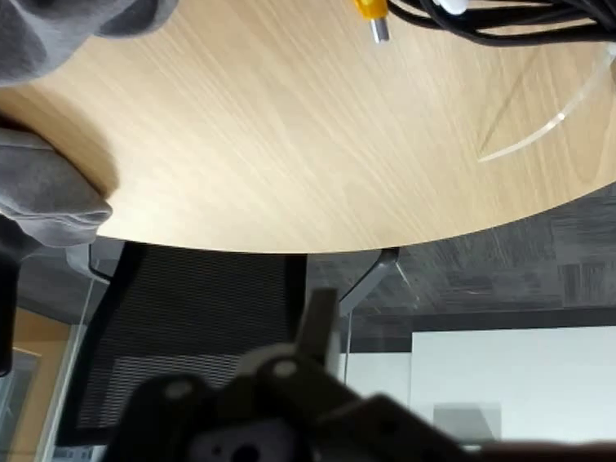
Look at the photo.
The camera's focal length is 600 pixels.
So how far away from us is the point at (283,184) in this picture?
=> about 0.61 metres
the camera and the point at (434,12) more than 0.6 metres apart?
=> no
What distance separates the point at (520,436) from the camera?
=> about 3.06 metres
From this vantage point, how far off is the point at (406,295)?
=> about 3.16 metres
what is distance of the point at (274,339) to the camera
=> about 1.34 metres
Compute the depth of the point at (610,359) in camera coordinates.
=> about 3.01 metres
